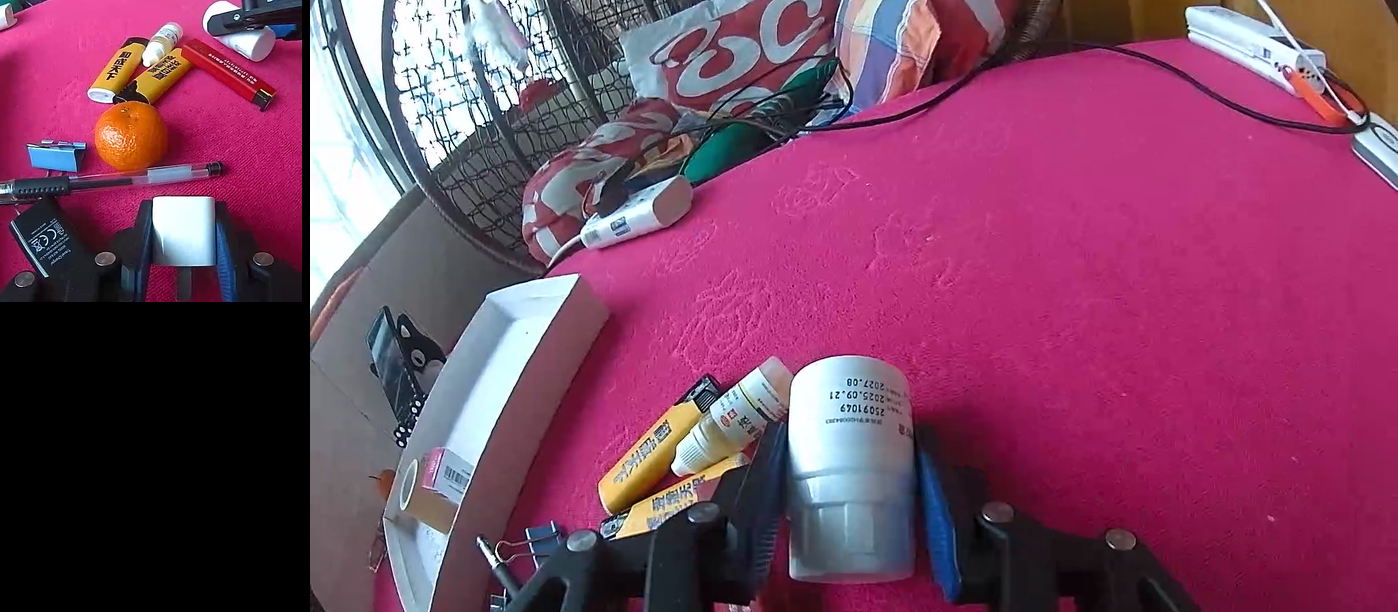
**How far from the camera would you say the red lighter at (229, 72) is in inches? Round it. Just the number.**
7

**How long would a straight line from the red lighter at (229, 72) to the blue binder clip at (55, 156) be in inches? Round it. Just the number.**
5

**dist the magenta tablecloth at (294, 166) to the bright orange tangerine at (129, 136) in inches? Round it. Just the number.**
4

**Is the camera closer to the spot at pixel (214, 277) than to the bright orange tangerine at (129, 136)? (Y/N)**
Y

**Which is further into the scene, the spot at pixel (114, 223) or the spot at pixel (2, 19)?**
spot at pixel (2, 19)

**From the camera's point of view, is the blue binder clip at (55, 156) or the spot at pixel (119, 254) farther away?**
blue binder clip at (55, 156)

